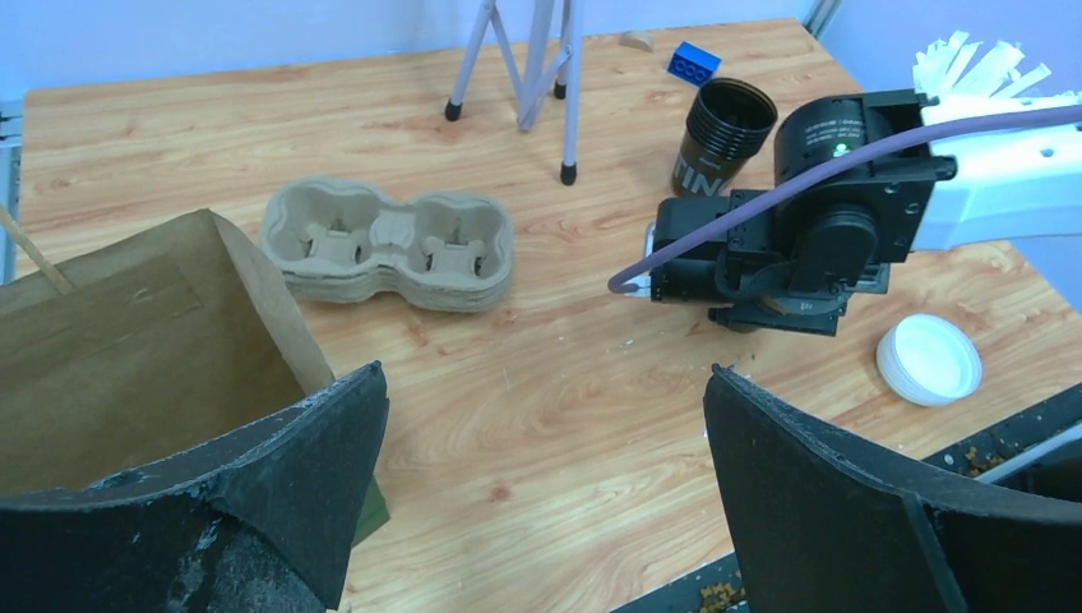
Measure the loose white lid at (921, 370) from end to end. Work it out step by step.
True size ≈ 9.8 cm
Endpoints: (898, 394), (962, 331)
Apparent size = √((962 - 898)² + (394 - 331)²) = 90 px
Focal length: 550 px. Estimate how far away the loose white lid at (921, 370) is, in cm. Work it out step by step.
Depth = focal length · true size / apparent size = 550 · 9.8 / 90 = 59.9 cm
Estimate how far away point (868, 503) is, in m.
0.07
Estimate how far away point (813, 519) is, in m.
0.09
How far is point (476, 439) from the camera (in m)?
0.48
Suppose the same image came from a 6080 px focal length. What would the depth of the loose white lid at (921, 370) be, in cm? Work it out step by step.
Depth = focal length · true size / apparent size = 6080 · 9.8 / 90 = 662.0 cm
